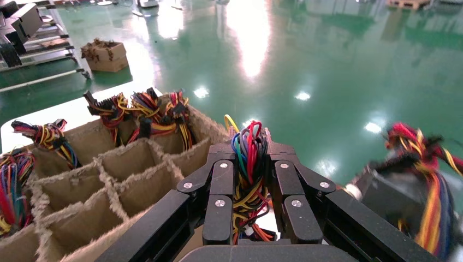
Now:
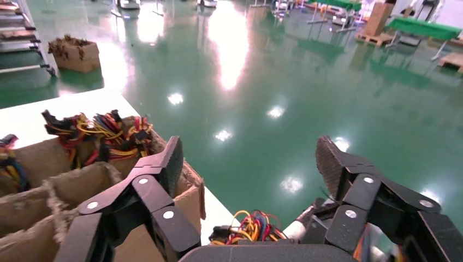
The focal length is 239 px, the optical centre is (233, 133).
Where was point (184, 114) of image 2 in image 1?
[213, 103]
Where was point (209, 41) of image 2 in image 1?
[229, 28]
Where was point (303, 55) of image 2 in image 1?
[328, 32]
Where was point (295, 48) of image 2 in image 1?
[319, 25]
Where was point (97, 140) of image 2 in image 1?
[136, 119]
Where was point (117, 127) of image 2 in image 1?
[154, 104]
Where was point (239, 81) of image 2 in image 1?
[264, 65]
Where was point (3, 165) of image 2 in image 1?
[57, 145]
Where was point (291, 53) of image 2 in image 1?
[316, 31]
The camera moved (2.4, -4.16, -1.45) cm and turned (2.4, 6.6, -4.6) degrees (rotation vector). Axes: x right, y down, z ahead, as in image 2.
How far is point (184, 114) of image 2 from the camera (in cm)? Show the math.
In image 1: (213, 103)
Lens distortion: small
With the camera's turn undone = (213, 103) rotated by (-2.4, -6.6, 4.6) degrees = (187, 110)
Shift in y = 110 − 114 = -4 px, too small to triangulate
Depth by eye ≈ 244.1 cm
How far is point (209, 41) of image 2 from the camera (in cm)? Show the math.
In image 1: (229, 28)
Lens distortion: small
With the camera's turn undone = (229, 28) rotated by (-2.4, -6.6, 4.6) degrees = (210, 38)
Shift in y = 38 − 41 = -3 px, too small to triangulate
Depth by eye ≈ 429.9 cm
